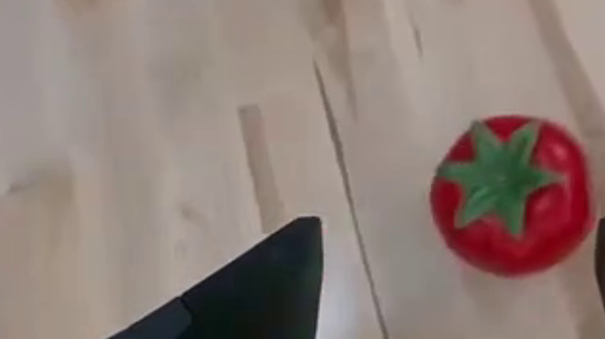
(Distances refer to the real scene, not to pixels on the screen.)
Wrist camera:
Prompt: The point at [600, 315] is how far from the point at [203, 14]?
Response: 253 millimetres

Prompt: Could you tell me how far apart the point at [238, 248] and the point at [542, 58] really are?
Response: 180 millimetres

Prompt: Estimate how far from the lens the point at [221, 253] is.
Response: 316 millimetres

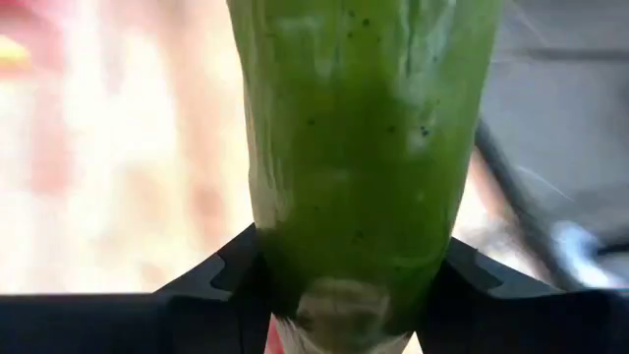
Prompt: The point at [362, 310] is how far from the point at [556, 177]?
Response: 503 millimetres

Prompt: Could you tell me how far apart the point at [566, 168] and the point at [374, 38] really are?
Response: 551 millimetres

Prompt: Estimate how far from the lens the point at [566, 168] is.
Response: 463 millimetres

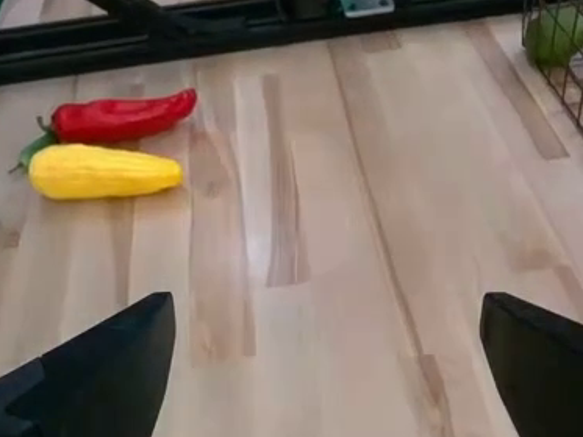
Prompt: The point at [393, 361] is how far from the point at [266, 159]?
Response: 198 millimetres

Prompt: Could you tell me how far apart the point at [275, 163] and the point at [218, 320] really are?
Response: 147 millimetres

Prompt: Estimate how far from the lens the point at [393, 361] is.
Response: 314 millimetres

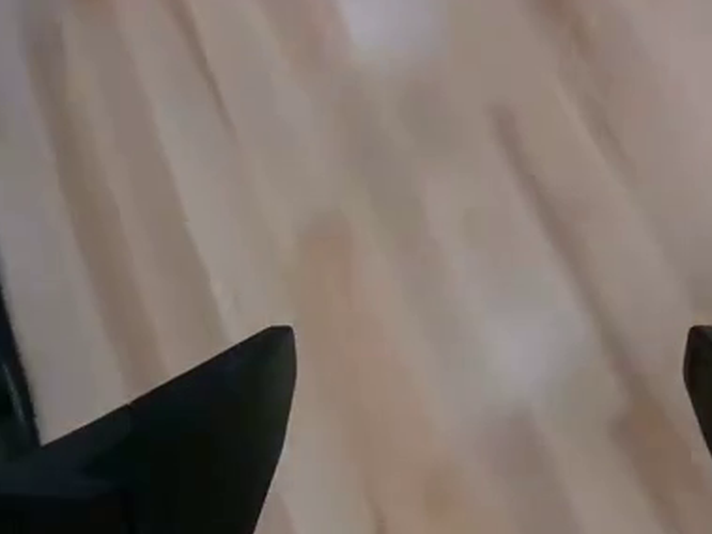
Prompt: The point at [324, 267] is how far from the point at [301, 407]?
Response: 72 millimetres

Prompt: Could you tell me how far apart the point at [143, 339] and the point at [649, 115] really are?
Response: 297 millimetres

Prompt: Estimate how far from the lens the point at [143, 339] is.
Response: 372 millimetres

